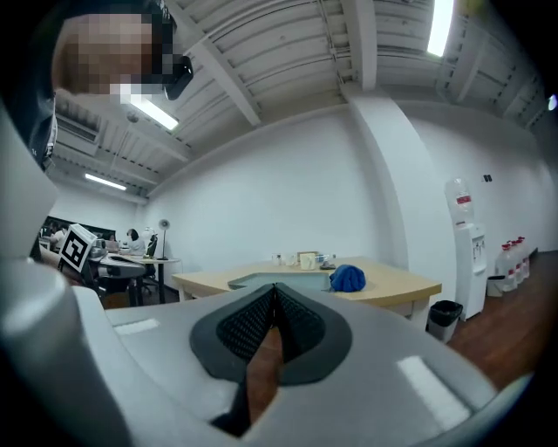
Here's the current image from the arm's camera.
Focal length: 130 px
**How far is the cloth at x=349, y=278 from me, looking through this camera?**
About 30 cm.

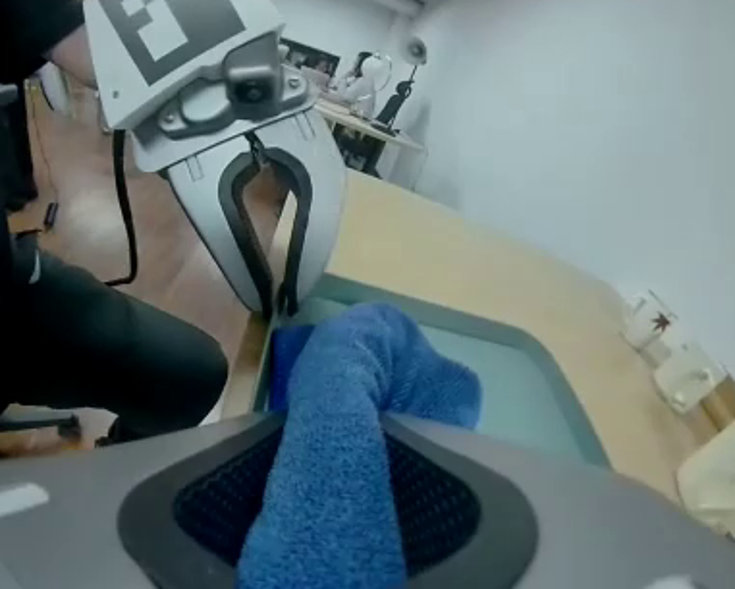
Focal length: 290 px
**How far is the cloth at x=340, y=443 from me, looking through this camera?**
About 9 cm.

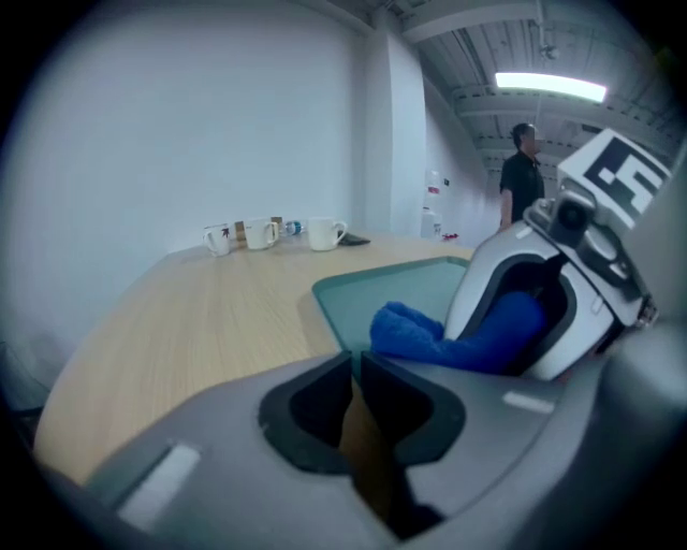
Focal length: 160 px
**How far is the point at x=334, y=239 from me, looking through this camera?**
About 44 cm.

